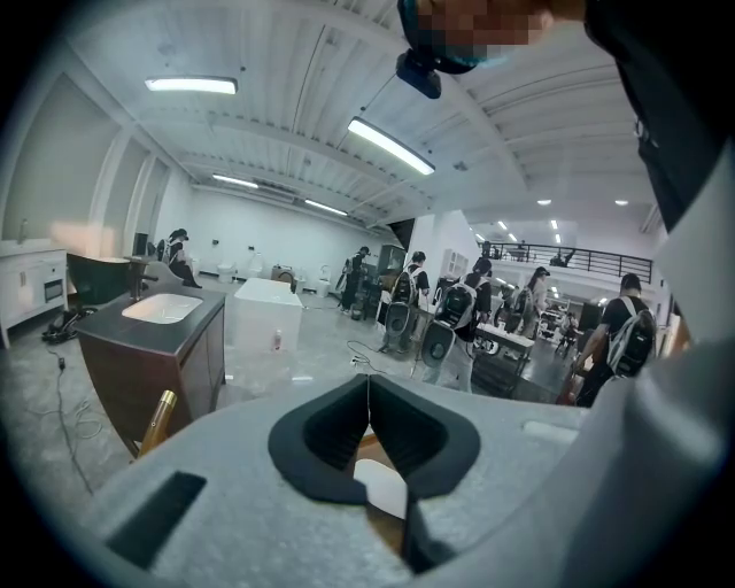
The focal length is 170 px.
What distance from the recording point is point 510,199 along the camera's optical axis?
2.137 metres

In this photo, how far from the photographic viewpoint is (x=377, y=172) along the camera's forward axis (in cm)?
268.8

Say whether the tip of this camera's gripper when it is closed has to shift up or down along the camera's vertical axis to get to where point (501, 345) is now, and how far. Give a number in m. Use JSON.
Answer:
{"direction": "down", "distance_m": 0.586}

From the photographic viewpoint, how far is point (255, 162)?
9.252ft

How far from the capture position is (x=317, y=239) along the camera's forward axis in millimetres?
4694

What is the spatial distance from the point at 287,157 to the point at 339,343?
3.515m

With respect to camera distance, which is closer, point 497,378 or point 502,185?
point 497,378

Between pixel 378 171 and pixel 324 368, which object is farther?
pixel 378 171

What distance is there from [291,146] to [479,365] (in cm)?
422.1

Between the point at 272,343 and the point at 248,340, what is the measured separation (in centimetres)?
26.8

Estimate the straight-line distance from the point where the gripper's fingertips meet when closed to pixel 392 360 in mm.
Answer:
2370

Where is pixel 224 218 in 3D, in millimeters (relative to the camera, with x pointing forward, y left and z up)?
(3610, 3772, 1873)

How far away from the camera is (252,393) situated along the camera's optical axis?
1.095 m

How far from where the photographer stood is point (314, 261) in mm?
4789

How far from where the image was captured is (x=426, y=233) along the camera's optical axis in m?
3.605

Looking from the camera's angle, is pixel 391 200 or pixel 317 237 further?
pixel 317 237

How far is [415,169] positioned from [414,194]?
665 millimetres

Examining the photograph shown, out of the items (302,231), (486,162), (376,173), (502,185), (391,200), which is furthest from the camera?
(302,231)

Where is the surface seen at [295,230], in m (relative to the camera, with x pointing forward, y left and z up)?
(4.409, 1.971, 1.632)

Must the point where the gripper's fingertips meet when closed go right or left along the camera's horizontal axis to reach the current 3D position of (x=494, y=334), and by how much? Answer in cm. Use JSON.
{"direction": "right", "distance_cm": 148.2}

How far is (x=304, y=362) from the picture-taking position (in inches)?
68.76

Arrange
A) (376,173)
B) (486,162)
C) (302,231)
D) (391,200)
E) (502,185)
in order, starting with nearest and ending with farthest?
(486,162) < (502,185) < (376,173) < (391,200) < (302,231)

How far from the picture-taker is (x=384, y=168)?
265.6 centimetres

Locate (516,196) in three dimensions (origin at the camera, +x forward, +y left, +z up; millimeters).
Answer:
(2034, -2338, 1464)

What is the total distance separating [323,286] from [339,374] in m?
3.601

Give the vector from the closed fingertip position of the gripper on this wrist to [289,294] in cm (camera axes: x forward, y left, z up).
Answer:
(215.1, 107.6, -1.4)

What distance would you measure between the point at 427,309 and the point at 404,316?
44.7 centimetres
